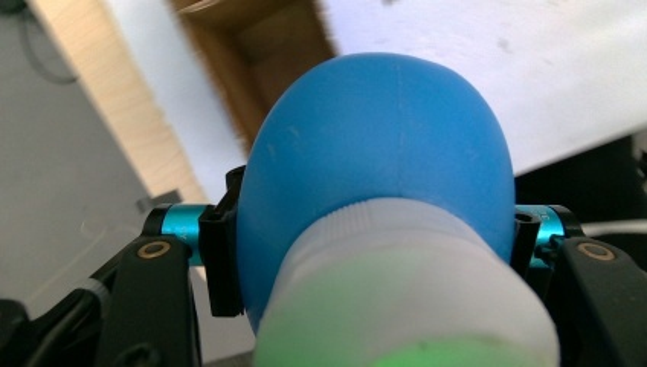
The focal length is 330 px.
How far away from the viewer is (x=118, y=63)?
0.41 metres

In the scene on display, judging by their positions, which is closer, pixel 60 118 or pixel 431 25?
pixel 431 25

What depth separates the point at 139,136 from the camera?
434 mm

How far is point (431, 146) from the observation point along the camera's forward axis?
0.258 ft

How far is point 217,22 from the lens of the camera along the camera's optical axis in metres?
0.31

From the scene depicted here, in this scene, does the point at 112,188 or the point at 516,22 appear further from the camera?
the point at 112,188

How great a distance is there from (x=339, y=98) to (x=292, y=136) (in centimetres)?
1.5

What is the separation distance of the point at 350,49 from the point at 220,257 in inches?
13.81

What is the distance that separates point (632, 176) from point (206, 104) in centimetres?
57.2

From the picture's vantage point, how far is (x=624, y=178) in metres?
0.44

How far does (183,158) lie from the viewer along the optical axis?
1.445 feet

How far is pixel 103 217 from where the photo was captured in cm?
129.3

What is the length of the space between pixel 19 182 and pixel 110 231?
0.38m

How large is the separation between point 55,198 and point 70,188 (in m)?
0.08

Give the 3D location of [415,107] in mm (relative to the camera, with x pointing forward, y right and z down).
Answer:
(80, 22, -18)

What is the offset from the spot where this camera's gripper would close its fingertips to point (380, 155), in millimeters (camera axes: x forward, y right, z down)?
(-35, 3, -9)

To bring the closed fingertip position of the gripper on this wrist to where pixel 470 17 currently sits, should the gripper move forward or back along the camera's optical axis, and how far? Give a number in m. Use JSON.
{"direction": "forward", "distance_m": 0.264}

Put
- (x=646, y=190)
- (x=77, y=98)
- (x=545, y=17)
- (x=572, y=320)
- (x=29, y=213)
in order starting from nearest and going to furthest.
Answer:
(x=572, y=320) < (x=545, y=17) < (x=646, y=190) < (x=77, y=98) < (x=29, y=213)

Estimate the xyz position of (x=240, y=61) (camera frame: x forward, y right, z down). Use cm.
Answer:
(37.6, -9.5, -13.8)

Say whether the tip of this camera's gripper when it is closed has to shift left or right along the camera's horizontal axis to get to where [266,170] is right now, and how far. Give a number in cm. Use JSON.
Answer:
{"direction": "left", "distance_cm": 2.5}

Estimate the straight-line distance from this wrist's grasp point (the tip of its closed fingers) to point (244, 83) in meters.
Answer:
0.28

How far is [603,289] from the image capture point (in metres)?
0.07

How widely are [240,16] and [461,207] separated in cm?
32.9

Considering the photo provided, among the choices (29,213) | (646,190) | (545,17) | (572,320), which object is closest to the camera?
(572,320)

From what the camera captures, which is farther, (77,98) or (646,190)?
(77,98)

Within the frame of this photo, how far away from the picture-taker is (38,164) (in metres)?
1.24

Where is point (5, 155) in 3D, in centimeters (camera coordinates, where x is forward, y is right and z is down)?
(123.7, -119.7, -10.7)
